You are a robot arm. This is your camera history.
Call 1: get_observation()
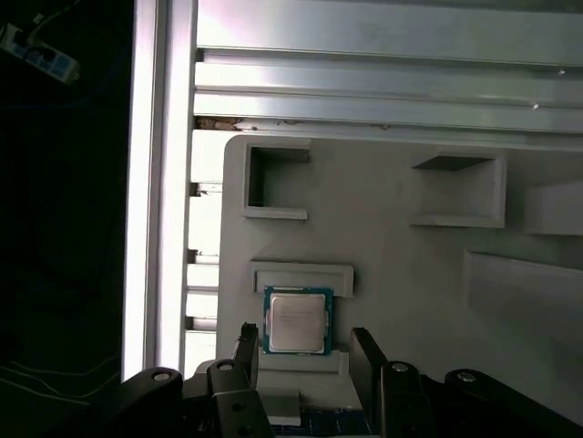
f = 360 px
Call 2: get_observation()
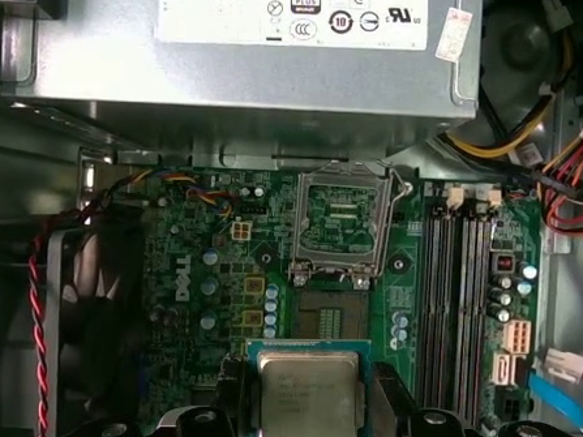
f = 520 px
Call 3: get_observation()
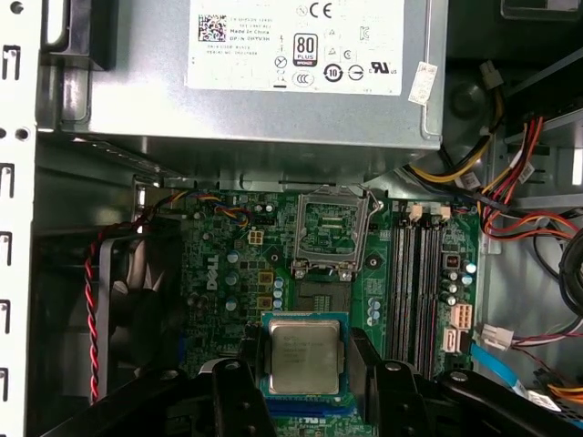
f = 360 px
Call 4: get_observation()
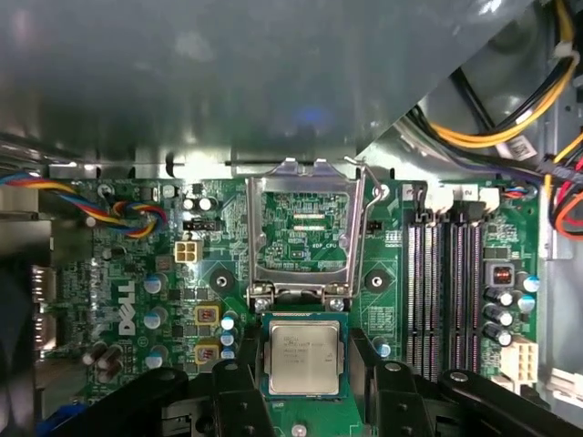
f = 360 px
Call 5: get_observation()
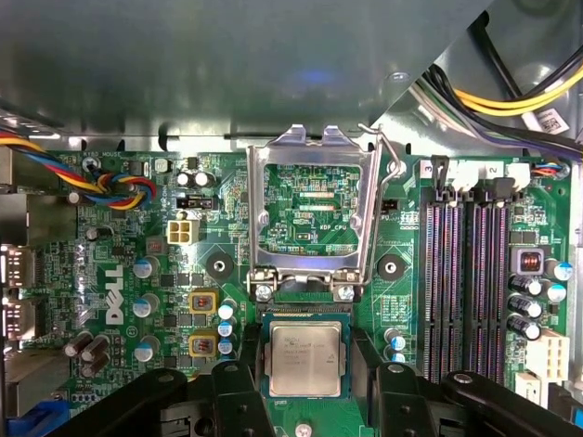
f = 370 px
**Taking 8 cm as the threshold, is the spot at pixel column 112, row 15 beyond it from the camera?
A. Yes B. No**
B. No

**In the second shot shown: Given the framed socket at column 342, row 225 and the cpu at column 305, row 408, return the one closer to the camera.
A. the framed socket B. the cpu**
B. the cpu

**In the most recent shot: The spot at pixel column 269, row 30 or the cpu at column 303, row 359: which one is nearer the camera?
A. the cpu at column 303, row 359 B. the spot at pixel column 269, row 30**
B. the spot at pixel column 269, row 30

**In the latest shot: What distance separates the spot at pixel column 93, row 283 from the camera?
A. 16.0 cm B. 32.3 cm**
A. 16.0 cm

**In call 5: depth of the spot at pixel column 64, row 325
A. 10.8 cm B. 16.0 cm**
B. 16.0 cm

